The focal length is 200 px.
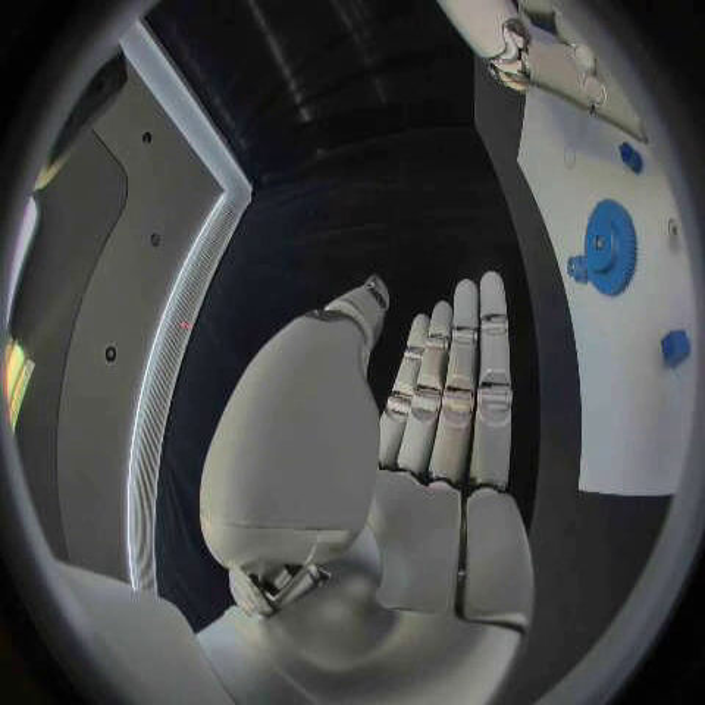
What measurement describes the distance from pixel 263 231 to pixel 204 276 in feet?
1.623

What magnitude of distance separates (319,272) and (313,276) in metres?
0.029

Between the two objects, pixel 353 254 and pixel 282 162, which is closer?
pixel 353 254

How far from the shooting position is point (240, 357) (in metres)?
0.806

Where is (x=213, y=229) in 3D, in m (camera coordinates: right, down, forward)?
(-1.014, -0.702, 1.090)

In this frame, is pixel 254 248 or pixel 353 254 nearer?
pixel 353 254

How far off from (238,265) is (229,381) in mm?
601

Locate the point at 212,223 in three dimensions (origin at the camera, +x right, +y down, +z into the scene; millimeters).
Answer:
(-1026, -736, 1076)

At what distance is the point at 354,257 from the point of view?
0.762 meters

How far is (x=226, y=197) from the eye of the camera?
1132 mm

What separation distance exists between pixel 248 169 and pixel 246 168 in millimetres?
29

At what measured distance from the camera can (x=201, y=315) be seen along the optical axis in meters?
1.026

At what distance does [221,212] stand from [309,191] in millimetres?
710

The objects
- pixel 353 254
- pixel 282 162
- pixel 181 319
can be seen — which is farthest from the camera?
pixel 282 162

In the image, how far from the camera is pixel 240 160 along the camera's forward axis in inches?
45.82

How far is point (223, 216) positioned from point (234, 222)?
0.295 feet

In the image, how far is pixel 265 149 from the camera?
1109 millimetres

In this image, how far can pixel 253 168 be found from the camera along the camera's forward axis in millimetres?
1242

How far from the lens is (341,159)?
103.5 cm

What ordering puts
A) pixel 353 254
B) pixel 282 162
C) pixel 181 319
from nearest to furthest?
pixel 353 254 → pixel 181 319 → pixel 282 162

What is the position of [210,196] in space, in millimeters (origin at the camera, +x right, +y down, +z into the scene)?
(-1062, -918, 1039)

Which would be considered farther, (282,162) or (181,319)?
(282,162)

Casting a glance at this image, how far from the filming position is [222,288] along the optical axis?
1.023 metres
